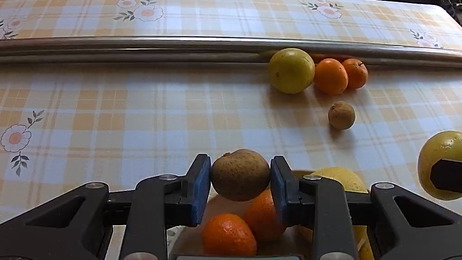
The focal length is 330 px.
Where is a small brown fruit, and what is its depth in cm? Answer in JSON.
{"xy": [342, 115], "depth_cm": 31.0}
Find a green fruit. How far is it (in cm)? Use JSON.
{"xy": [290, 71], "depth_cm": 32.6}
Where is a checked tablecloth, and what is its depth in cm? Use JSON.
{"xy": [66, 121], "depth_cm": 27.7}
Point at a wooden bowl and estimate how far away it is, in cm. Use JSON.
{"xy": [221, 207], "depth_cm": 22.2}
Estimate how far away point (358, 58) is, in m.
0.389
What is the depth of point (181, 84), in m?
0.334
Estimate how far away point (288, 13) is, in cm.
47.0
